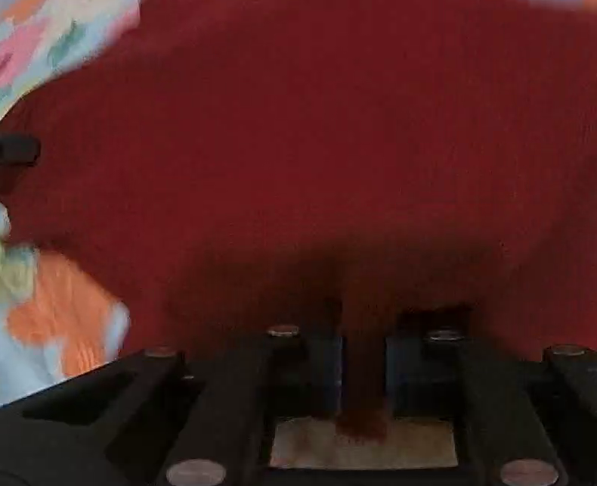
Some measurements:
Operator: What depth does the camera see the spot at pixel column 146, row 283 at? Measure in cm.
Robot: 22.9
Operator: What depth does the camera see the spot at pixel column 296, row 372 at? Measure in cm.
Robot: 9.6
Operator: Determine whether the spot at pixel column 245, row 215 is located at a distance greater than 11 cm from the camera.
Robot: Yep.
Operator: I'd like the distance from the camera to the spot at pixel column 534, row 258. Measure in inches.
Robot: 6.4
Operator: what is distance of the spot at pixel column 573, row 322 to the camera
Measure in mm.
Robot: 153
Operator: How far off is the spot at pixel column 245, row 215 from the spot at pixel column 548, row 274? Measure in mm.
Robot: 112
